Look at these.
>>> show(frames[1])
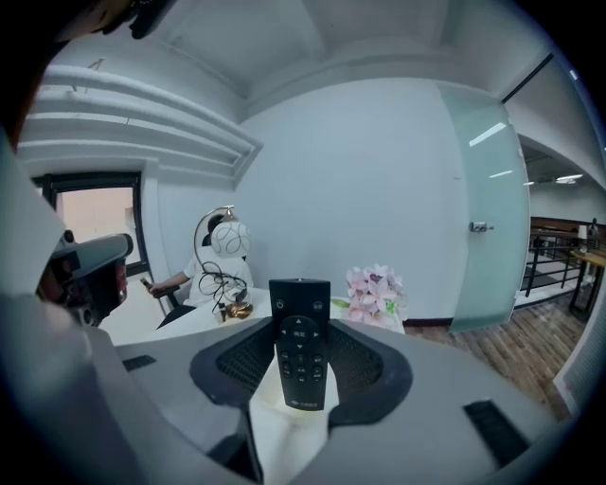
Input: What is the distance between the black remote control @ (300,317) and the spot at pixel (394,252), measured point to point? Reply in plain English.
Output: In the real scene, the black remote control @ (300,317) and the spot at pixel (394,252) are separated by 122.4 centimeters, point to point.
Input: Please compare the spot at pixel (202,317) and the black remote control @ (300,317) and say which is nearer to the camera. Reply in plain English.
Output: In the comparison between the spot at pixel (202,317) and the black remote control @ (300,317), the closer to the camera is the black remote control @ (300,317).
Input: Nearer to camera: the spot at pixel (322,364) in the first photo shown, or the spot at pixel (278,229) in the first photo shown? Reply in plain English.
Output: Out of the spot at pixel (322,364) in the first photo shown and the spot at pixel (278,229) in the first photo shown, closest to the camera is the spot at pixel (322,364) in the first photo shown.
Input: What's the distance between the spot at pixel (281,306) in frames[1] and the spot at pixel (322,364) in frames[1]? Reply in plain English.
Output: Measured in 3D, the distance from the spot at pixel (281,306) in frames[1] to the spot at pixel (322,364) in frames[1] is 6.1 centimeters.
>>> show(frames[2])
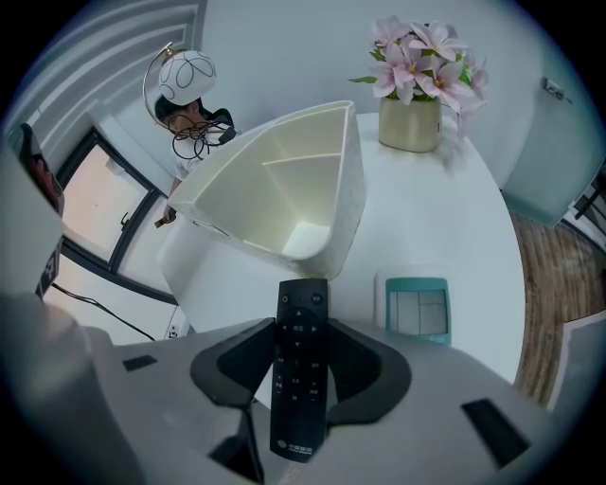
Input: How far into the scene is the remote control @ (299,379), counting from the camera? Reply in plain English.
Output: From the viewpoint of this photo, the remote control @ (299,379) is 8.8 centimeters away.
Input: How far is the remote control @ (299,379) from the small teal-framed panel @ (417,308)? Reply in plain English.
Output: The remote control @ (299,379) and the small teal-framed panel @ (417,308) are 10.3 centimeters apart.
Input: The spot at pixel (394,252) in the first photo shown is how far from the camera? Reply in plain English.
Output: The range from the camera to the spot at pixel (394,252) in the first photo shown is 106.2 centimeters.
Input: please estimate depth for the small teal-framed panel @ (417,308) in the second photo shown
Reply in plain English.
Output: The distance between the lens and the small teal-framed panel @ (417,308) in the second photo shown is 8.2 centimeters.
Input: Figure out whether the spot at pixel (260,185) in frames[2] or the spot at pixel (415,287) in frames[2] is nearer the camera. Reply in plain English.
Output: Of the spot at pixel (415,287) in frames[2] and the spot at pixel (260,185) in frames[2], nearest the camera position is the spot at pixel (415,287) in frames[2].
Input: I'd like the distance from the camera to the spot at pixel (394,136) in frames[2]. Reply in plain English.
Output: The range from the camera to the spot at pixel (394,136) in frames[2] is 16.5 centimeters.
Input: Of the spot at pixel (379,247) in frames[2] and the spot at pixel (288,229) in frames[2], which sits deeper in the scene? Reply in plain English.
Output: Between the spot at pixel (288,229) in frames[2] and the spot at pixel (379,247) in frames[2], the one that lies farther from the camera is the spot at pixel (288,229) in frames[2].
